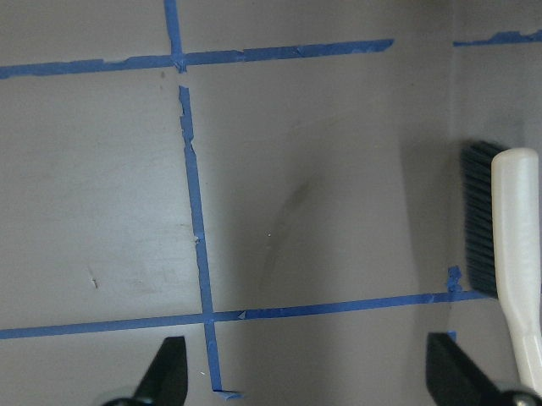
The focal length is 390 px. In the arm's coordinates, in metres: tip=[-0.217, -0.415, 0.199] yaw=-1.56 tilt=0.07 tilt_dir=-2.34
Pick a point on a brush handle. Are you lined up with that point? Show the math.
Brush handle: pixel (514, 168)
Where the gripper would land: (277, 230)
Error right in the image ≈ 0.189 m
Error up in the image ≈ 0.056 m
Image right, in the arm's axes = (cos(yaw), sin(yaw)) = (cos(-1.56), sin(-1.56)) = (0.011, -1.000)
Image up, in the arm's axes = (-sin(yaw), cos(yaw)) = (1.000, 0.011)
Move = error right × image right + error up × image up = 0.189 × (0.011, -1.000) + 0.056 × (1.000, 0.011) = (0.058, -0.188) m
New position = tip + move = (-0.217, -0.415) + (0.058, -0.188) = (-0.159, -0.603) m
Length of the move = √(0.058² + (-0.188)²) = 0.197 m
Lined up (within 0.02 m)? 0.197 ≥ 0.02, so no
